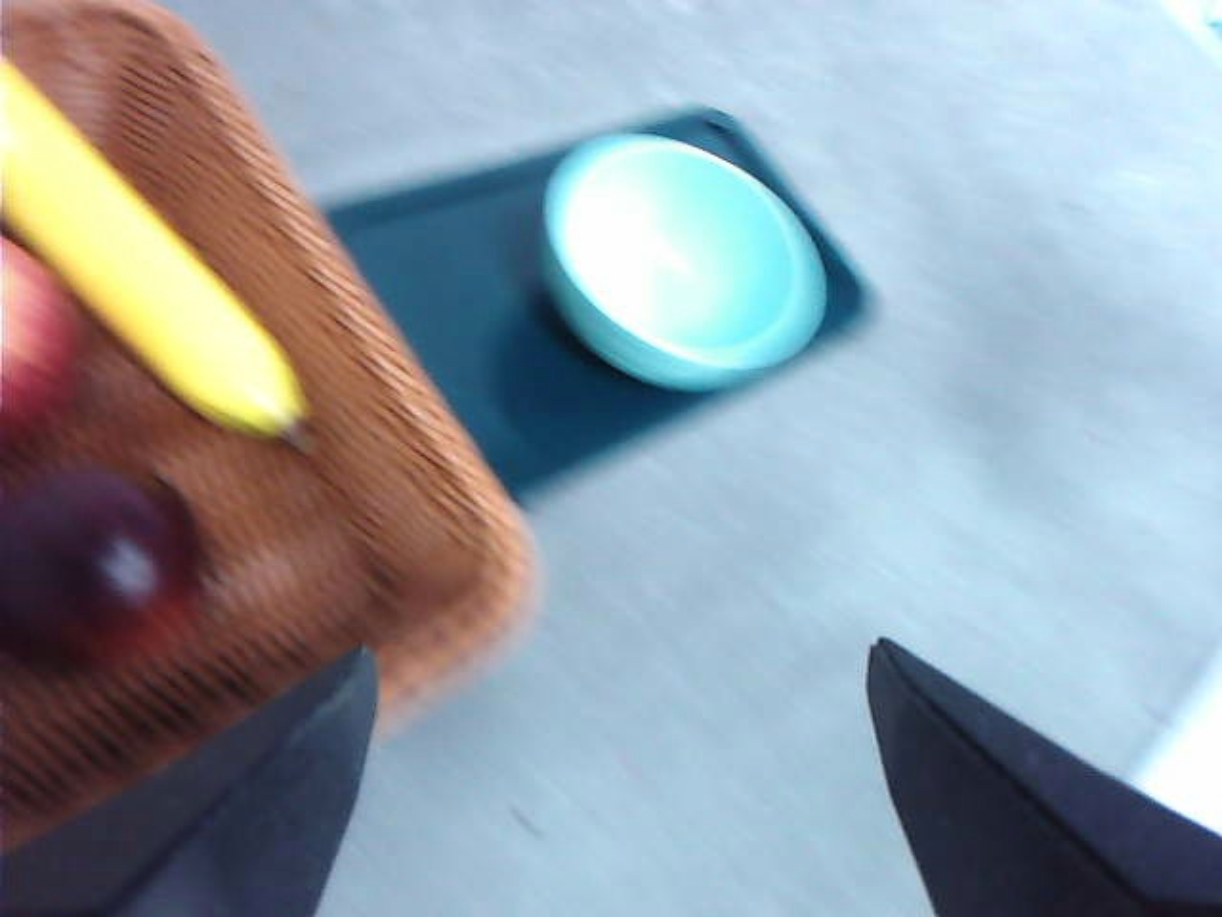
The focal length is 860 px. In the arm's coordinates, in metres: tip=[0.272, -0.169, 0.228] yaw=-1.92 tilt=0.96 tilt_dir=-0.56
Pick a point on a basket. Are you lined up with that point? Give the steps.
Basket: at (379, 539)
Where the gripper would land, going straight down: (450, 871)
Offset right in the image ≈ -0.040 m
Offset up in the image ≈ 0.105 m
Image right, in the arm's axes = (cos(yaw), sin(yaw)) = (cos(-1.92), sin(-1.92)) = (-0.342, -0.940)
Image up, in the arm's axes = (-sin(yaw), cos(yaw)) = (0.940, -0.342)
Move = offset right * image right + offset up * image up = -0.040 * (-0.342, -0.940) + 0.105 * (0.940, -0.342) = (0.112, 0.002) m
Goal = tip + move = (0.272, -0.169) + (0.112, 0.002) = (0.384, -0.167) m
Distance to move = sqrt(0.112^2 + 0.002^2) = 0.112 m
Lined up (within 0.02 m)? 0.112 >= 0.02, so no
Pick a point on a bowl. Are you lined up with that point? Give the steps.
Bowl: at (680, 268)
Where the gripper would land, going straight down: (450, 871)
Offset right in the image ≈ 0.082 m
Offset up in the image ≈ 0.275 m
Image right, in the arm's axes = (cos(yaw), sin(yaw)) = (cos(-1.92), sin(-1.92)) = (-0.342, -0.940)
Image up, in the arm's axes = (-sin(yaw), cos(yaw)) = (0.940, -0.342)
Move = offset right * image right + offset up * image up = 0.082 * (-0.342, -0.940) + 0.275 * (0.940, -0.342) = (0.230, -0.171) m
Goal = tip + move = (0.272, -0.169) + (0.230, -0.171) = (0.502, -0.340) m
Distance to move = sqrt(0.230^2 + (-0.171)^2) = 0.287 m
Lined up (within 0.02 m)? 0.287 >= 0.02, so no
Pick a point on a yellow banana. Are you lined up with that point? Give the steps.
Yellow banana: at (69, 205)
Where the gripper would land, going straight down: (450, 871)
Offset right in the image ≈ -0.153 m
Offset up in the image ≈ 0.185 m
Image right, in the arm's axes = (cos(yaw), sin(yaw)) = (cos(-1.92), sin(-1.92)) = (-0.342, -0.940)
Image up, in the arm's axes = (-sin(yaw), cos(yaw)) = (0.940, -0.342)
Move = offset right * image right + offset up * image up = -0.153 * (-0.342, -0.940) + 0.185 * (0.940, -0.342) = (0.226, 0.081) m
Goal = tip + move = (0.272, -0.169) + (0.226, 0.081) = (0.498, -0.088) m
Distance to move = sqrt(0.226^2 + 0.081^2) = 0.240 m
Lined up (within 0.02 m)? 0.240 >= 0.02, so no
